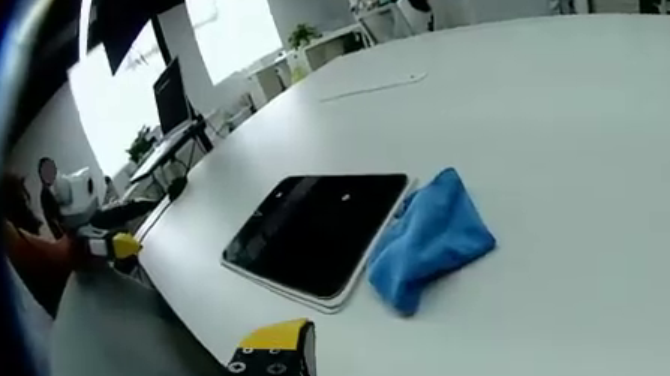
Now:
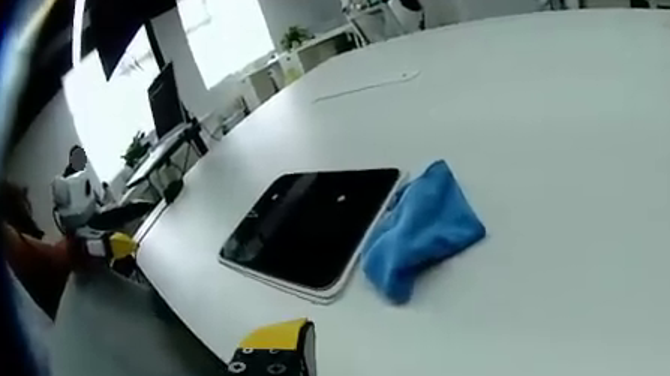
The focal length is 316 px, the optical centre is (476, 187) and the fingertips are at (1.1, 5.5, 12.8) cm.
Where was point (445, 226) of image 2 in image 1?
[455, 237]
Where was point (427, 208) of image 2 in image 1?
[436, 217]
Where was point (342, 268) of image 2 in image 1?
[348, 277]
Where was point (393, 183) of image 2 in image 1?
[401, 189]
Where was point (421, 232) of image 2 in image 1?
[431, 243]
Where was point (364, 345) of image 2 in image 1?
[370, 355]
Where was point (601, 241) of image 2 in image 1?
[612, 252]
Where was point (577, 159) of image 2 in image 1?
[589, 168]
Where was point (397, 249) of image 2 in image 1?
[406, 260]
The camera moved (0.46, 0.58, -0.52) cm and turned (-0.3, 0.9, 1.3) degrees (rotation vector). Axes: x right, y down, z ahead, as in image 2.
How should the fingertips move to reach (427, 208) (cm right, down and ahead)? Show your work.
Match in image 1: (436, 217)
Lens distortion: small
With the camera's turn undone = (436, 217) rotated by (0.3, -0.9, -1.3) degrees = (432, 216)
Shift in y = 216 - 208 = 8 px, too small to triangulate
Estimated depth ≈ 24.7 cm
Right of the camera = (x - centre x) · depth / focal length = (427 - 476) · 24.7 / 316 = -3.8 cm
Down from the camera = (y - centre y) · depth / focal length = (208 - 187) · 24.7 / 316 = 1.6 cm
Offset = (right, down, depth) - fingertips = (-3.8, 1.6, 24.7) - (1.1, 5.5, 12.8) = (-4.9, -3.9, 11.9) cm
Is that point where the fingertips would close? no
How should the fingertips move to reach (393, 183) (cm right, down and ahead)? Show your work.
Match in image 1: (401, 189)
Lens distortion: small
With the camera's turn undone = (401, 189) rotated by (0.3, -0.9, -1.3) degrees = (396, 189)
Shift in y = 189 - 183 = 6 px, too small to triangulate
Estimated depth ≈ 31.4 cm
Right of the camera ≈ -8.5 cm
Down from the camera ≈ -0.4 cm
Offset = (right, down, depth) - fingertips = (-8.5, -0.4, 31.4) - (1.1, 5.5, 12.8) = (-9.6, -5.9, 18.6) cm
Is that point where the fingertips would close? no
